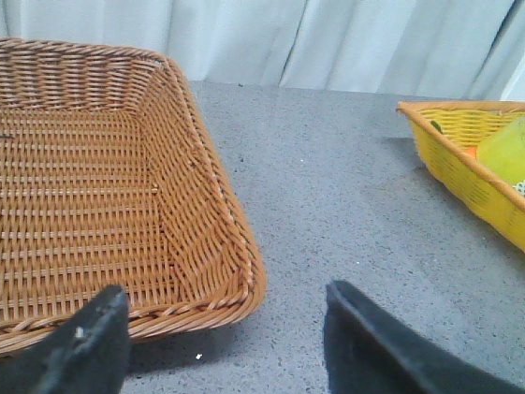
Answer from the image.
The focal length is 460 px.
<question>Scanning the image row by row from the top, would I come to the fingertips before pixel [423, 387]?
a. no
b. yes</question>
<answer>b. yes</answer>
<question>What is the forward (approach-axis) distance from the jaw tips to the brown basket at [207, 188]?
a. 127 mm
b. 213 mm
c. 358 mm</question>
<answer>b. 213 mm</answer>
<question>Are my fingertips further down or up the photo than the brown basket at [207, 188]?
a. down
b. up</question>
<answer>a. down</answer>
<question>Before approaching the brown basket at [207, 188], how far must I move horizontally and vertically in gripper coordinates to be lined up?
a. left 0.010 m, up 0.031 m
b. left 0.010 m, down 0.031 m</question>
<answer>b. left 0.010 m, down 0.031 m</answer>
